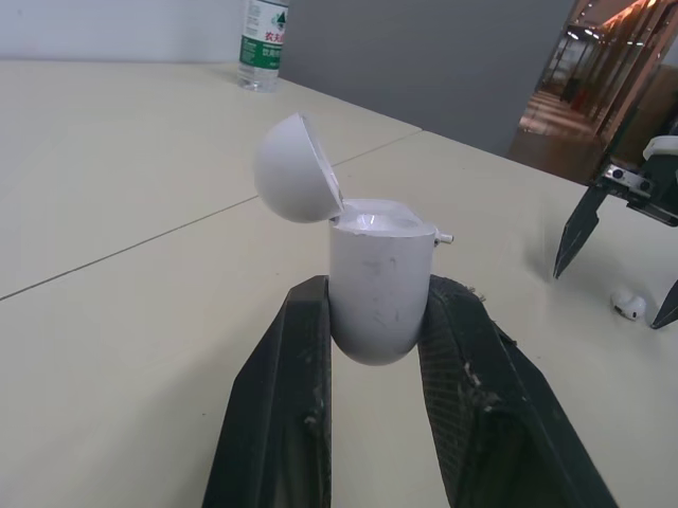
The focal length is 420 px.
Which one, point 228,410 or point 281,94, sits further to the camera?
point 281,94

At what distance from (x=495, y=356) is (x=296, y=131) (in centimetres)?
5.0

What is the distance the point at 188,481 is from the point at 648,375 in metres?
0.262

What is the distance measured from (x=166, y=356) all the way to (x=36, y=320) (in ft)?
0.197

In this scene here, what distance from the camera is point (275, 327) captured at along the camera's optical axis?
7.4 cm

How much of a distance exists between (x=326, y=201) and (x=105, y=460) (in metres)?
0.127

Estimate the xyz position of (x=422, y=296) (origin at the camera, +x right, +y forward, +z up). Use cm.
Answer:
(1.6, 8.0, -0.8)

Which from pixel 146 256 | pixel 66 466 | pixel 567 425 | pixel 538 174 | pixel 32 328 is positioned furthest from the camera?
pixel 538 174

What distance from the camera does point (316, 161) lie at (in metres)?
0.073

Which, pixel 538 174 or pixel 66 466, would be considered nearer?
pixel 66 466

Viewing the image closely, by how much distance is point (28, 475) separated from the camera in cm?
13.1

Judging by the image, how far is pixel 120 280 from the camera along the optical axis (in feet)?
0.711

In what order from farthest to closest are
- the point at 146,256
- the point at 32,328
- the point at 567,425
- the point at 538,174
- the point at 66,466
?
the point at 538,174, the point at 146,256, the point at 32,328, the point at 66,466, the point at 567,425

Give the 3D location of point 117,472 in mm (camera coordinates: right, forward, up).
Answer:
(-73, 138, -72)

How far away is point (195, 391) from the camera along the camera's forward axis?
17.1 cm

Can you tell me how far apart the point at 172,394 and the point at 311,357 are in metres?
0.127

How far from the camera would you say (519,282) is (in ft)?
1.022

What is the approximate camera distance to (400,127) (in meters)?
0.669

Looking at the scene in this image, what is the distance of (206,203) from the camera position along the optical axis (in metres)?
0.307

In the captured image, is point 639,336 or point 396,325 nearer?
point 396,325

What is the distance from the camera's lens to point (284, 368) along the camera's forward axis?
0.064m

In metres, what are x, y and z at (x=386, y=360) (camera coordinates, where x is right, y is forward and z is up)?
(0.009, 0.083, -0.021)

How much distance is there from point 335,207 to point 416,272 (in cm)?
1.9
